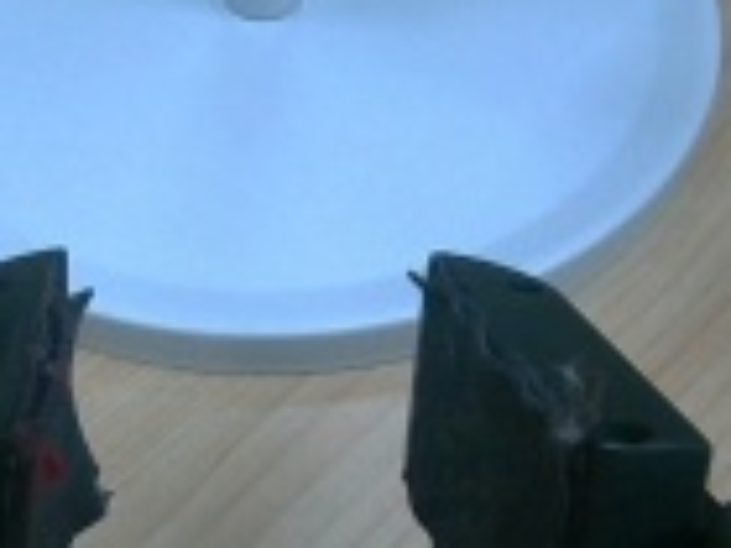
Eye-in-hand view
[request] What depth would a depth sensor at the camera report for pixel <315, 467>? Answer in cm. Return JSON.
[reply] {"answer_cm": 21.3}
[request] What depth would a depth sensor at the camera report for pixel <164, 414>? Answer in cm. Return JSON.
[reply] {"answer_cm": 21.7}
[request] What depth would a depth sensor at the camera report for pixel <154, 493>? Answer in cm. Return JSON.
[reply] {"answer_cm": 20.7}
[request] What depth would a depth sensor at the camera report for pixel <216, 534>? Answer in cm. Return JSON.
[reply] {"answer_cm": 20.3}
[request] What depth would a depth sensor at the camera report for pixel <221, 305>? Answer in cm. Return JSON.
[reply] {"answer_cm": 22.2}
